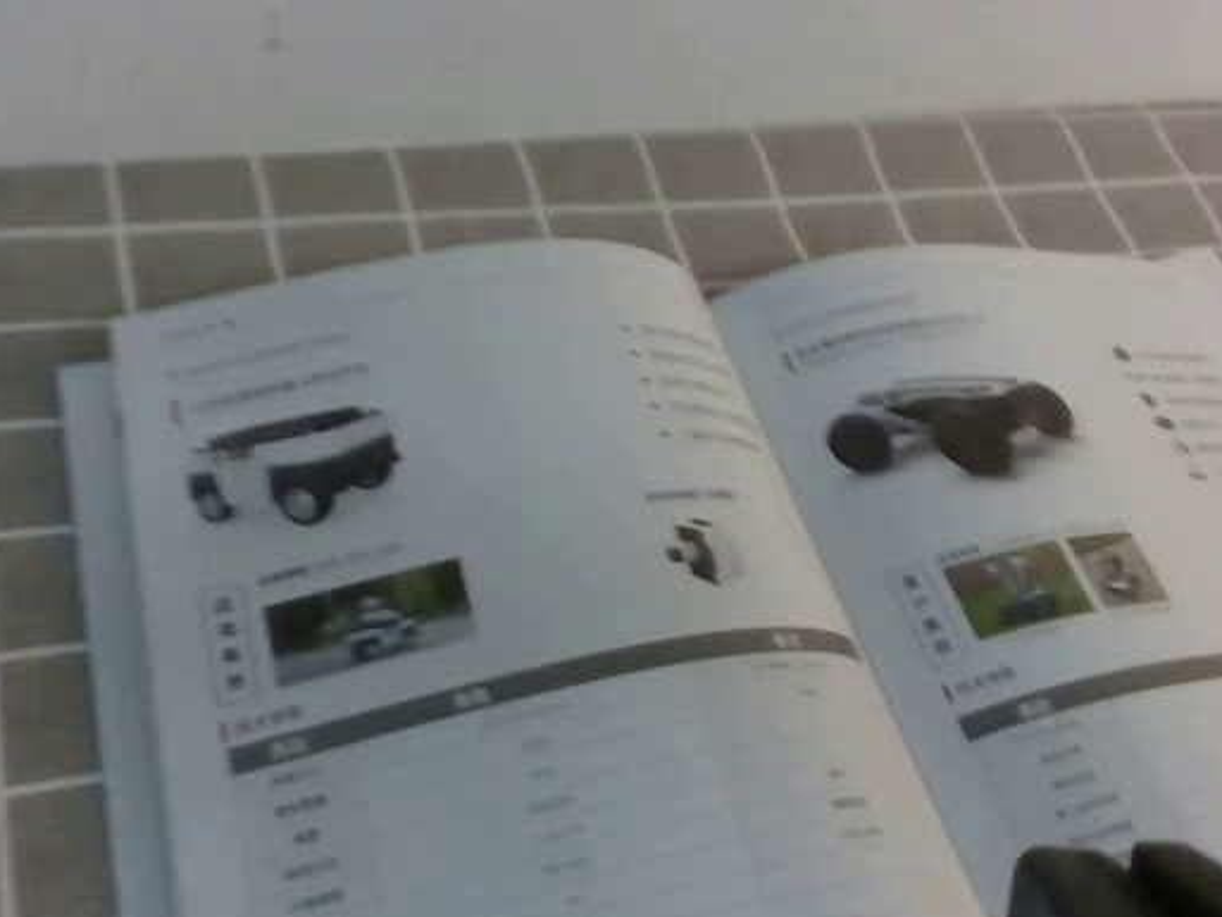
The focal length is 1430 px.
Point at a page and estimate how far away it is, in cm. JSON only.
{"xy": [563, 846], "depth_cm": 34.5}
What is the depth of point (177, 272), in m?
0.47
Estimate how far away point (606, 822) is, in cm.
34.9
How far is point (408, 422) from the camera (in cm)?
40.8
